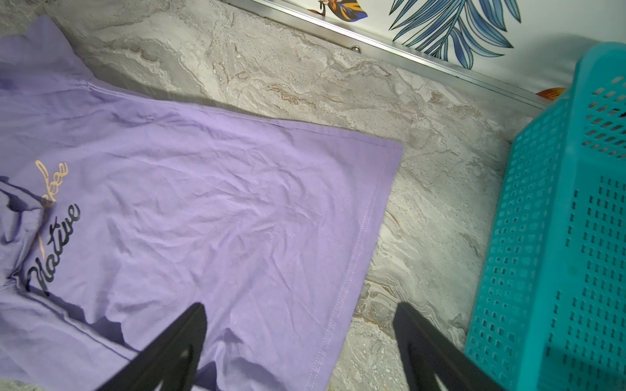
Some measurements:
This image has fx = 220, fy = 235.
Q: Measure the spot at pixel (217, 209) to the spot at pixel (181, 308), straight line. In cm, please. Round it. Format: JSON
A: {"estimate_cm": 12}
Q: The spot at pixel (470, 16) — depth (cm)? Round it. Format: JSON
A: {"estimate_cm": 27}
Q: What distance is the spot at pixel (217, 209) from the camera at (cm)? Round it. Format: JSON
A: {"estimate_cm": 28}
Q: Estimate the camera's range to the spot at pixel (307, 150). In cm, please. Round it. Format: JSON
A: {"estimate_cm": 30}
Q: Work out how far the spot at pixel (478, 54) is from the camera's viewpoint. In cm, please. Round it. Format: JSON
A: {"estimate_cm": 31}
Q: Please tell me the depth of the spot at pixel (361, 23) as seen from the camera. In cm, please. Round it. Format: JSON
A: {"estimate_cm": 34}
Q: I'd like the distance from the camera to the spot at pixel (181, 308). In cm, please. Round it. Format: JSON
A: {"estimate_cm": 26}
